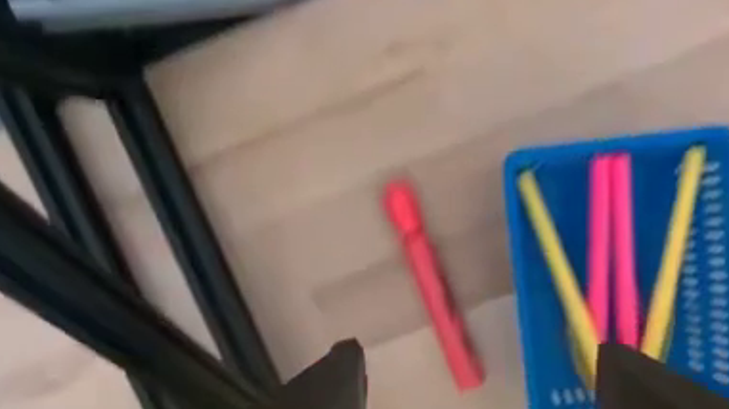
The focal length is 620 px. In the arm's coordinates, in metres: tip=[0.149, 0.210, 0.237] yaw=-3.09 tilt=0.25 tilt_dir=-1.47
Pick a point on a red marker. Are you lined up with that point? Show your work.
Red marker: at (433, 283)
Spot straight below the gripper: (450, 248)
Offset right in the picture ≈ -0.009 m
Offset up in the picture ≈ -0.019 m
Picture right, in the arm's axes = (cos(yaw), sin(yaw)) = (cos(-3.09), sin(-3.09)) = (-0.999, -0.052)
Picture up, in the arm's axes = (-sin(yaw), cos(yaw)) = (0.052, -0.999)
Move = offset right · picture right + offset up · picture up = -0.009 · (-0.999, -0.052) + (-0.019) · (0.052, -0.999) = (0.008, 0.019) m
Target = tip + move = (0.149, 0.210) + (0.008, 0.019) = (0.157, 0.229) m
Distance to move = √(0.008² + 0.019²) = 0.021 m
Lined up (within 0.02 m)? 0.021 ≥ 0.02, so no
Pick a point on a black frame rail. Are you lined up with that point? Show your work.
Black frame rail: at (184, 243)
Spot straight below the gripper: (450, 248)
Offset right in the picture ≈ -0.145 m
Offset up in the picture ≈ 0.003 m
Picture right, in the arm's axes = (cos(yaw), sin(yaw)) = (cos(-3.09), sin(-3.09)) = (-0.999, -0.052)
Picture up, in the arm's axes = (-sin(yaw), cos(yaw)) = (0.052, -0.999)
Move = offset right · picture right + offset up · picture up = -0.145 · (-0.999, -0.052) + 0.003 · (0.052, -0.999) = (0.145, 0.005) m
Target = tip + move = (0.149, 0.210) + (0.145, 0.005) = (0.294, 0.215) m
Distance to move = √(0.145² + 0.005²) = 0.145 m
Lined up (within 0.02 m)? 0.145 ≥ 0.02, so no
